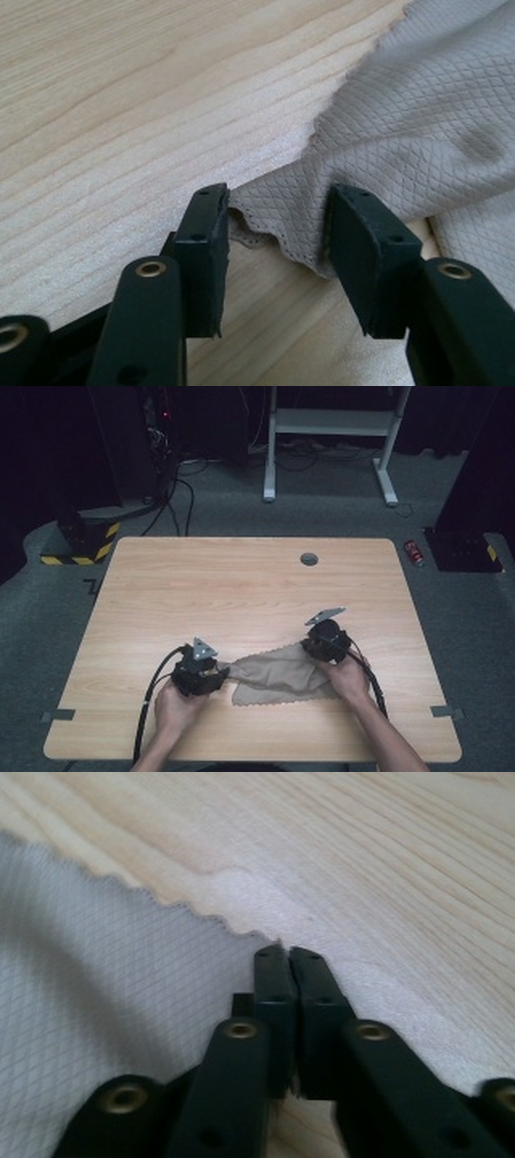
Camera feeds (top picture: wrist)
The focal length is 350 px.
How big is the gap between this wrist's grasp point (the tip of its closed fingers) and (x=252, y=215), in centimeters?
2.0

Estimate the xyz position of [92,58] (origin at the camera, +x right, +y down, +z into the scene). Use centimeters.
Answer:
(-6.7, -5.5, 14.0)

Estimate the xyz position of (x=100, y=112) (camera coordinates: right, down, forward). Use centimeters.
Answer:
(-5.9, -3.1, 13.0)

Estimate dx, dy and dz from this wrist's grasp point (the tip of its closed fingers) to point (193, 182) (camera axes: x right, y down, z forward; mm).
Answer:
(-28, -11, 7)

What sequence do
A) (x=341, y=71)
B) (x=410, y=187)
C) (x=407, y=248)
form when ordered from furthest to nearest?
(x=341, y=71) → (x=410, y=187) → (x=407, y=248)

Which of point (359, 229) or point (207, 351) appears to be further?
point (207, 351)

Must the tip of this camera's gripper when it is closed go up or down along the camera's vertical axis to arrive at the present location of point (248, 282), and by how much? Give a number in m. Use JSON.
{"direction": "down", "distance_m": 0.020}

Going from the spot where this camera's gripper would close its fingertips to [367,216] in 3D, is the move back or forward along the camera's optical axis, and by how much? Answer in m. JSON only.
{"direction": "back", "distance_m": 0.035}

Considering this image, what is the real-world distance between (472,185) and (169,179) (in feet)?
0.304

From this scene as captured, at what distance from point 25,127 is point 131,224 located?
0.187 feet

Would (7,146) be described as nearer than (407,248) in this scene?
No

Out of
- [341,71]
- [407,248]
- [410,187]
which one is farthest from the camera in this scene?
[341,71]

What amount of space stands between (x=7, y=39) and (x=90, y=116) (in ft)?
0.184

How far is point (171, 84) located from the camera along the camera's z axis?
5.39 inches

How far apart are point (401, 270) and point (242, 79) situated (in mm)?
99

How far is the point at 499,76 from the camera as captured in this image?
0.111 metres

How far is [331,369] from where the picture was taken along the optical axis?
0.328 feet

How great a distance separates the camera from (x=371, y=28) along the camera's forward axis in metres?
0.155

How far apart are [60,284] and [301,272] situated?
0.074 meters

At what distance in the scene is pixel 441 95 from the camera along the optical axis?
0.115 m

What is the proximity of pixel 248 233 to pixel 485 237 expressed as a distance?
2.67 inches

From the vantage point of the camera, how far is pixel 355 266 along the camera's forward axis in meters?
0.080

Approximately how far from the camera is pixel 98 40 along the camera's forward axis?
0.471 ft

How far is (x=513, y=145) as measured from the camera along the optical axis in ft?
0.343

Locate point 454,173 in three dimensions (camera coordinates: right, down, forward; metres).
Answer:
(0.055, -0.006, 0.098)

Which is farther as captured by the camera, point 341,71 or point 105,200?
point 341,71

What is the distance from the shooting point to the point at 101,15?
14.9cm
